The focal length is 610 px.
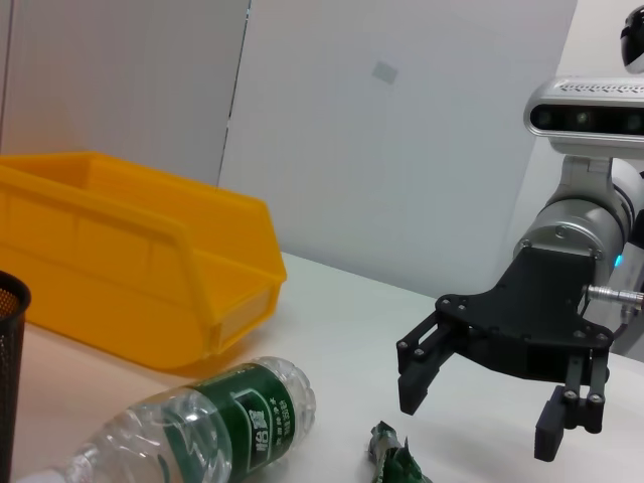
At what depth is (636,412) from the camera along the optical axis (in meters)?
0.58

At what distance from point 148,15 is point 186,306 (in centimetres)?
33.7

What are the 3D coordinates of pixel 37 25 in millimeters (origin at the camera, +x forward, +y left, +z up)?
(479, 215, 170)

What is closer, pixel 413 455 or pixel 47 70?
pixel 413 455

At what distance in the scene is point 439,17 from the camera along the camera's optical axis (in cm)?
75.6

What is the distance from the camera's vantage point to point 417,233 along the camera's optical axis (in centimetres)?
81.7

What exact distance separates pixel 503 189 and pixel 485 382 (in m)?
0.30

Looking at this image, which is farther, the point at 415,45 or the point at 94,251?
the point at 415,45

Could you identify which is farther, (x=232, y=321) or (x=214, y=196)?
(x=214, y=196)

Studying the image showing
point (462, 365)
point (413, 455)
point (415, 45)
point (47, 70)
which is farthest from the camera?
point (415, 45)

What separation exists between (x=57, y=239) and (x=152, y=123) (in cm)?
25.9

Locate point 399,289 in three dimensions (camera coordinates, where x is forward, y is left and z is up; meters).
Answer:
(0.793, -0.110, -0.058)

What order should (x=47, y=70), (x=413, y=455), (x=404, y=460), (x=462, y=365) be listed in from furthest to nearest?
(x=462, y=365), (x=47, y=70), (x=413, y=455), (x=404, y=460)

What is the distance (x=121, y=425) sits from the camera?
297mm

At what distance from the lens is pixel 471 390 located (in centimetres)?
54.6

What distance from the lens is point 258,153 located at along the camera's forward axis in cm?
85.0

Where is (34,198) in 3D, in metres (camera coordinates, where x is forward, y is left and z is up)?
(0.445, 0.202, 0.033)

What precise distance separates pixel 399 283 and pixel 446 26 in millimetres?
333

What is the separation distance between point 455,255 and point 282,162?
0.871 feet

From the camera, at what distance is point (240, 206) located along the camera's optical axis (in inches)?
21.00

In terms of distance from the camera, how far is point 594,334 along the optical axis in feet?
1.11

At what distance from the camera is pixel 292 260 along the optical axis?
815 mm

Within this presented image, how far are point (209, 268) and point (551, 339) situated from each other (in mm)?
309
